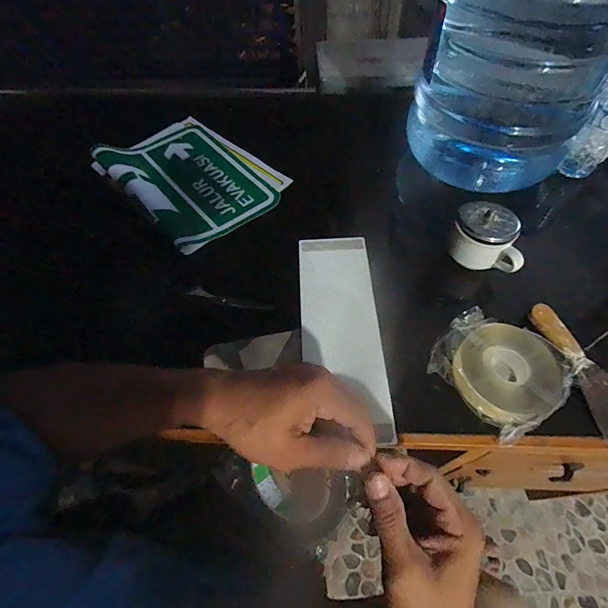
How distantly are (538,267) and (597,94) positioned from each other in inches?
13.57

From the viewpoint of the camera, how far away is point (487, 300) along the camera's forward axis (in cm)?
76.4

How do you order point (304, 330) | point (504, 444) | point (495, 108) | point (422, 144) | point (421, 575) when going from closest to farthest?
point (421, 575) < point (504, 444) < point (304, 330) < point (495, 108) < point (422, 144)

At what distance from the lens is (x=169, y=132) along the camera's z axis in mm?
696

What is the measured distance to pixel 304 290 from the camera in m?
0.489

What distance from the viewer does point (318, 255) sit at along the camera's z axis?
52.3 cm

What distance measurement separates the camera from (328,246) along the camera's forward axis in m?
0.532

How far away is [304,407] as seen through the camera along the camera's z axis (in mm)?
262

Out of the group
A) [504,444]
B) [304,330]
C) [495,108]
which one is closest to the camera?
[504,444]

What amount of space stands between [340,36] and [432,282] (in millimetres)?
611

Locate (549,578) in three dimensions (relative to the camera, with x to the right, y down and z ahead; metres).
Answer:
(0.630, 0.702, 0.882)

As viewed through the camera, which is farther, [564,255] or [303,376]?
[564,255]

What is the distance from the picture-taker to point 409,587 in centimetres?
23.8

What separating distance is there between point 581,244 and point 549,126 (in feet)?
0.924

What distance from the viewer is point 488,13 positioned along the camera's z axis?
43.2 centimetres

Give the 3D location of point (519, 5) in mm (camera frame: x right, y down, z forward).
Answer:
(262, -363, 414)

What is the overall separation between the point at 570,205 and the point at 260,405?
2.354ft

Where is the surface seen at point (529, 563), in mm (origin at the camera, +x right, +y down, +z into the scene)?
(591, 678, 902)

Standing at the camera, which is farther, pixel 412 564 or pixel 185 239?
pixel 185 239

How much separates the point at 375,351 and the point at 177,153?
0.520m

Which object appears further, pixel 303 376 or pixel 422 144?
pixel 422 144

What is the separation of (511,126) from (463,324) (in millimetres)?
327

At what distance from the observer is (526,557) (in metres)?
0.910
